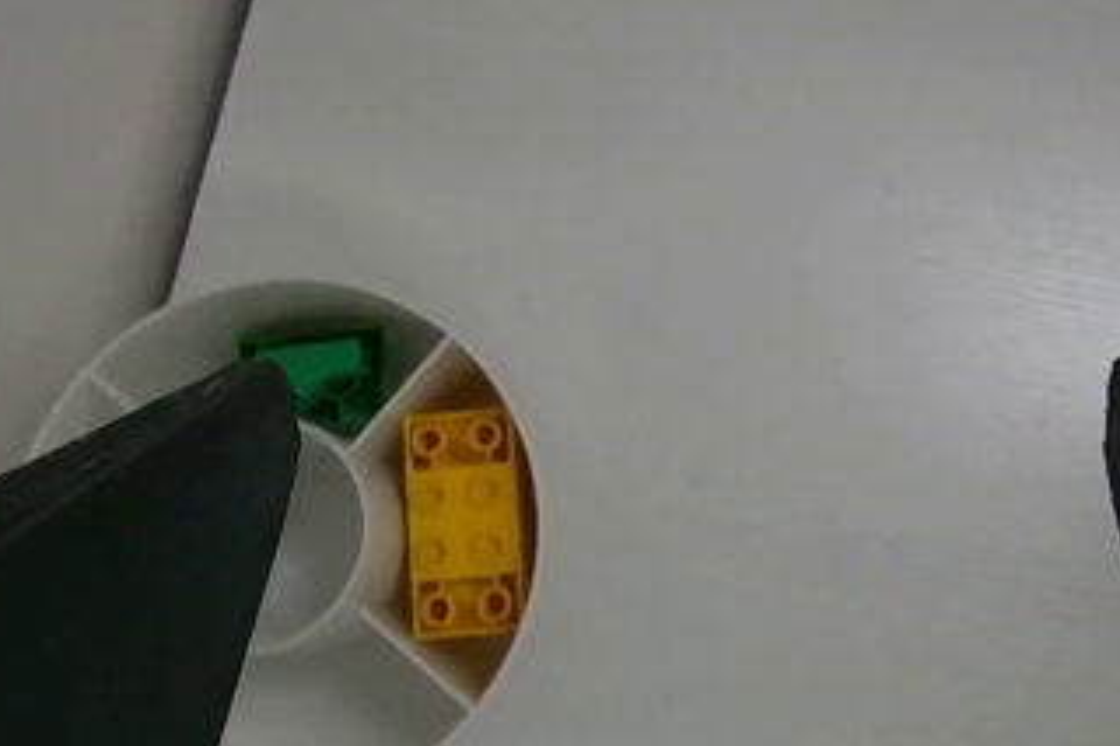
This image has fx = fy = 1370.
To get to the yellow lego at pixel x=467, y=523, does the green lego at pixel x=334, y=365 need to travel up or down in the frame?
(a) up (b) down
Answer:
(b)
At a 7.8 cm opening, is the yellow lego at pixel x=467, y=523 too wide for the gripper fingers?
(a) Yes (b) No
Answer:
(b)
